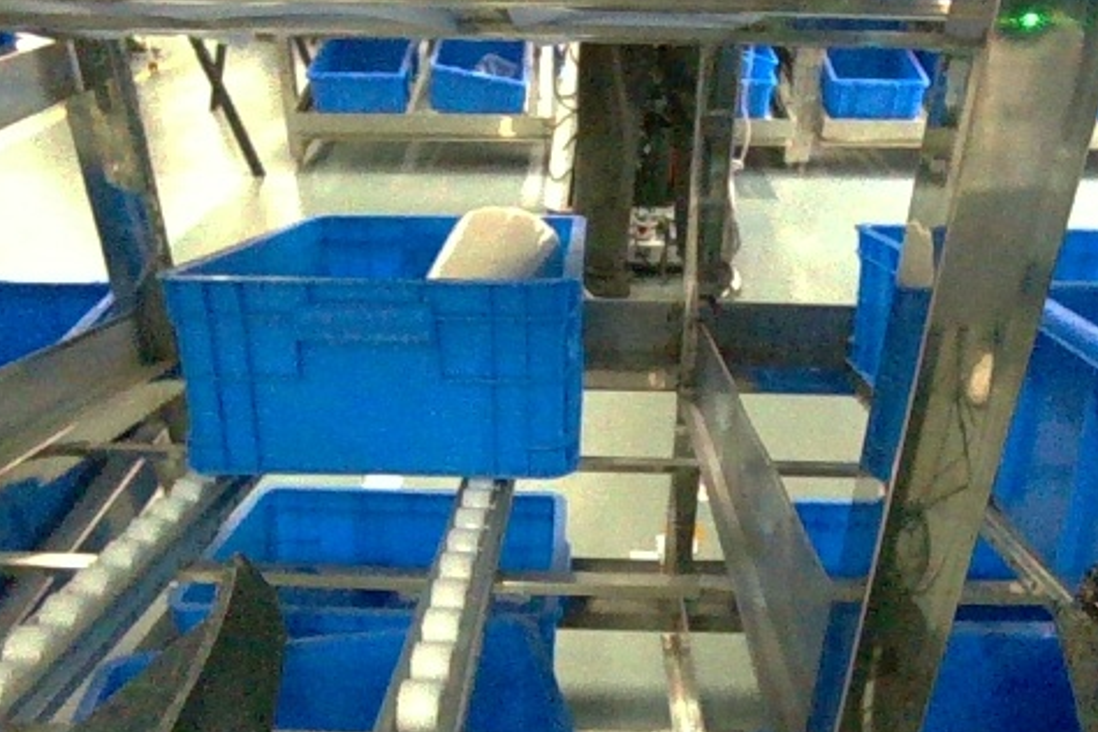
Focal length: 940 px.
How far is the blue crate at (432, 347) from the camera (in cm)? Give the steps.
Physical size ≈ 30.8 cm
Opposite edges: (179, 347), (582, 347)
Size in pixels = 582 − 179 = 403 px
Depth = focal length × physical size / size in pixels = 940 × 30.8 / 403 = 71.8 cm
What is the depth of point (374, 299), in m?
0.691
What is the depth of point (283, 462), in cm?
74.4
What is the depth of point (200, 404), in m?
0.730
